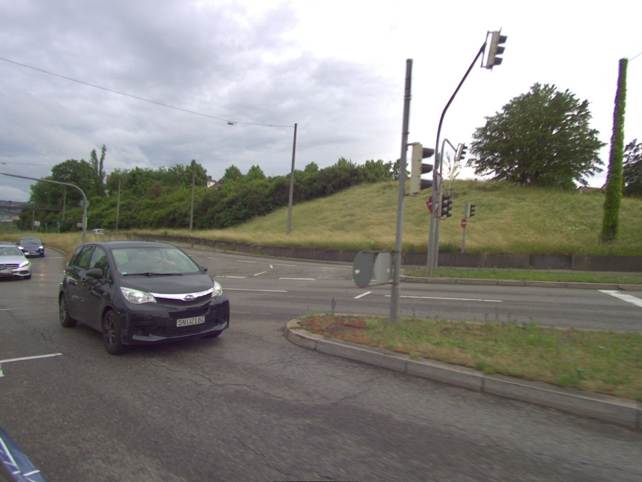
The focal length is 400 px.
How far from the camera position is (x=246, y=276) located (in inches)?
700

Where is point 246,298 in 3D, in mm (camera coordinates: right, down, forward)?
(-2081, 1570, 11219)

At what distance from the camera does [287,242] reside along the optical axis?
1346 inches

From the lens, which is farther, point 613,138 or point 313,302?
point 613,138

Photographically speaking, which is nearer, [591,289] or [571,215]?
[591,289]

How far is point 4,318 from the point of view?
8.25m

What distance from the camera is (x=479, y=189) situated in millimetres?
38534

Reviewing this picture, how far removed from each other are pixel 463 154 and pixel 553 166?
93.4 feet

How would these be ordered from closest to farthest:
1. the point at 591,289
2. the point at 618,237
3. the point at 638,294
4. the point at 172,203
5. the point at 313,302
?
the point at 313,302 → the point at 638,294 → the point at 591,289 → the point at 618,237 → the point at 172,203

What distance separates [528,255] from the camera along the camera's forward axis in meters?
23.7

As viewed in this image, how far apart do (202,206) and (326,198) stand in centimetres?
1927

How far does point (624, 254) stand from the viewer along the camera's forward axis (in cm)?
2172

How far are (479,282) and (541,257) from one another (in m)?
12.1

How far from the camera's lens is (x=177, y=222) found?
2591 inches

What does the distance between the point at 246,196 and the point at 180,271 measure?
160 feet

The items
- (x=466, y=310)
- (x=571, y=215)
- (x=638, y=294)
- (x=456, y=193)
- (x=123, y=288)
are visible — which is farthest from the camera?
(x=456, y=193)

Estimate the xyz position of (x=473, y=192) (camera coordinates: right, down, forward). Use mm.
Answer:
(14294, -4446, 37828)

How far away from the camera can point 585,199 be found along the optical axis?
105ft

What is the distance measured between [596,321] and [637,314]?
1649mm

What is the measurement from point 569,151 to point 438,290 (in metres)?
29.6

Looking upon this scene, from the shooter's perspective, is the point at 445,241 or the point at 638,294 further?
the point at 445,241

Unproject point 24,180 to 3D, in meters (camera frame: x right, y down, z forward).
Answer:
(-21.20, -4.21, 28.33)

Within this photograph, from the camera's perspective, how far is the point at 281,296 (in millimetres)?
11904
